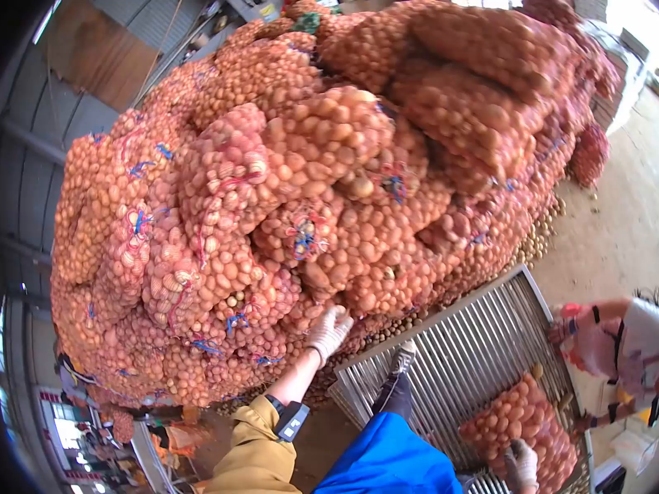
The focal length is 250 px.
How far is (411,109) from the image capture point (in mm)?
724

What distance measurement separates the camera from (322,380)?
81.46 inches

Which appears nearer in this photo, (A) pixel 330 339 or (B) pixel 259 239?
(A) pixel 330 339

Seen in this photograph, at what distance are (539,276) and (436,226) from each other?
1.411m

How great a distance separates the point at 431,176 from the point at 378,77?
19.40 inches

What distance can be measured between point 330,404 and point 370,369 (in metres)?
1.157

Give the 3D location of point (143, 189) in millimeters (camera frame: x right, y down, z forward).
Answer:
(-806, -244, 856)

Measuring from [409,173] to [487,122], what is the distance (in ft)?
0.985

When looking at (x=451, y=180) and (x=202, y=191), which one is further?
(x=451, y=180)

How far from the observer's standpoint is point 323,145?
28.22 inches

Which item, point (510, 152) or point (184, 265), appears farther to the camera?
point (184, 265)

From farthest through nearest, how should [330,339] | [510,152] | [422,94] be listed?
[422,94] > [510,152] > [330,339]

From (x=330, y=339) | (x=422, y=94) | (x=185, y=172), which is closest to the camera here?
(x=330, y=339)

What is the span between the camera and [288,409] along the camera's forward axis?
1.123ft

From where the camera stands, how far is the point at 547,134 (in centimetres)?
59.7

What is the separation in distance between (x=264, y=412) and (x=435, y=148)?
0.898 meters

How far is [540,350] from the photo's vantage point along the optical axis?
766 mm

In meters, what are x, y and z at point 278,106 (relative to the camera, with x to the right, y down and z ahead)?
(-0.244, -0.639, 1.018)

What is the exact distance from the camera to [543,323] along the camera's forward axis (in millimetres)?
782

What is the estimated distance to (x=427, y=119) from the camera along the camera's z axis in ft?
2.191

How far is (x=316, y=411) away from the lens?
6.529 ft

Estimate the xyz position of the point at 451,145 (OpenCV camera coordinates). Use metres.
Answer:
(0.355, -0.304, 0.647)

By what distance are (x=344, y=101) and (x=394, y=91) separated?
370 millimetres
